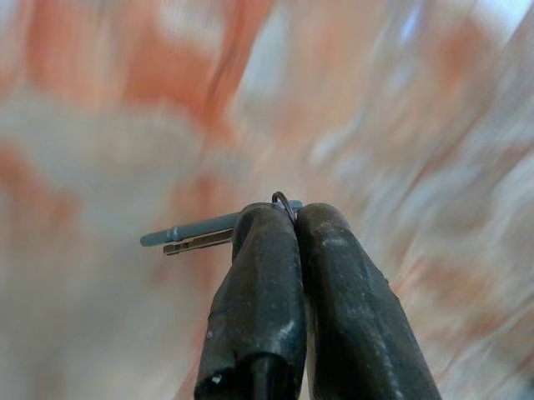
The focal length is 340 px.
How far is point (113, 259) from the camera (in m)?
0.146
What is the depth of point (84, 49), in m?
0.103
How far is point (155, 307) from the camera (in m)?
0.169
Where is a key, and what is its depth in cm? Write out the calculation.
Position in the image: (205, 235)
Endpoints: (189, 224), (194, 248)
Size in the image = √((194 - 189)² + (248 - 224)²) = 25 px
Real size ≈ 1.1 cm
Depth = focal length · real size / size in the image = 340 · 1.1 / 25 = 15.0 cm
